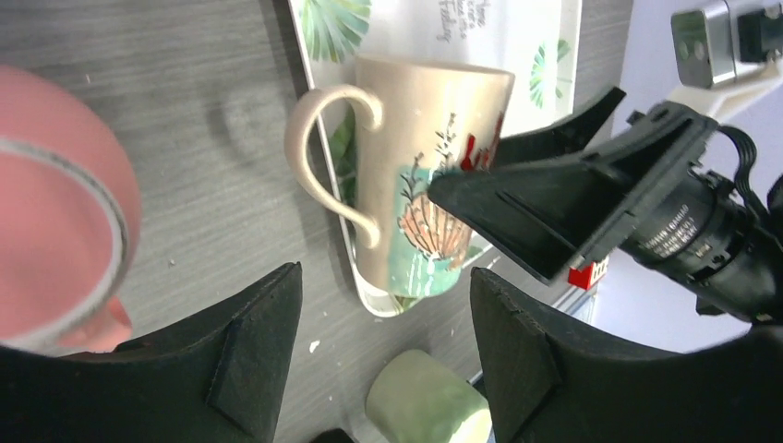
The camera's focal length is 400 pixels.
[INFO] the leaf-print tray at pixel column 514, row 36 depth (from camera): 34.7 centimetres
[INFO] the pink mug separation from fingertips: 9.7 centimetres
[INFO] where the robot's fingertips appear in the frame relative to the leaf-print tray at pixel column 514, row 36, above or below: below
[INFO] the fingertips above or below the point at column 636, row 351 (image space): above
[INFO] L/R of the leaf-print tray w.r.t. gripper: right
